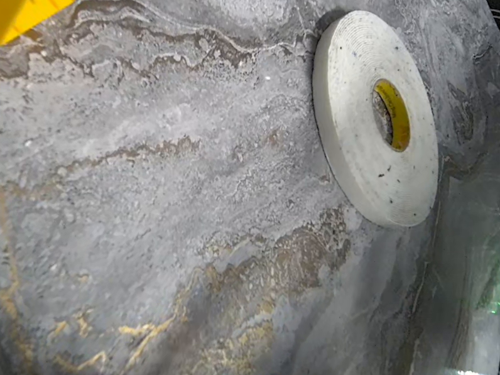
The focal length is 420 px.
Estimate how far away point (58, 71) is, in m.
0.13
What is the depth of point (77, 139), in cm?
13.3
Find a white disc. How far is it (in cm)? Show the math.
Pixel: (377, 127)
Edge pixels: (348, 13), (401, 226)
Apparent size = √((401 − 348)² + (226 − 13)²) = 219 px
Actual size ≈ 11.5 cm
Depth = focal length × actual size / apparent size = 420 × 11.5 / 219 = 22.1 cm
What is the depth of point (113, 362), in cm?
12.7
